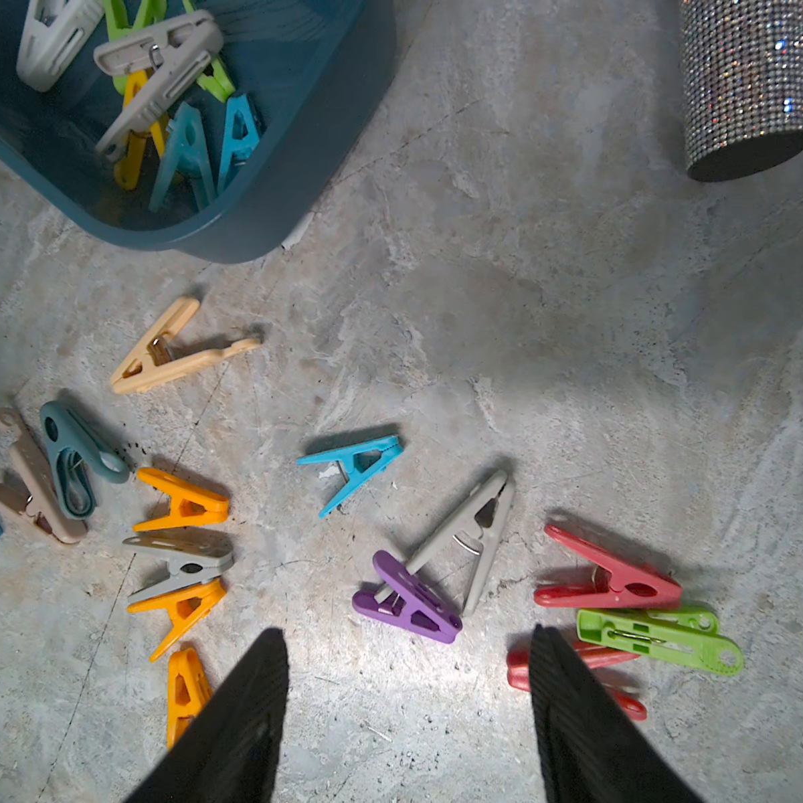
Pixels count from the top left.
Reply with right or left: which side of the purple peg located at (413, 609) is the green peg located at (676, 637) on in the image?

right

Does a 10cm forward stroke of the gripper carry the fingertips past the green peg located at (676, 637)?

yep

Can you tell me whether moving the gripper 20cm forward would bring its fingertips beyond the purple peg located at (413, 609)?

yep

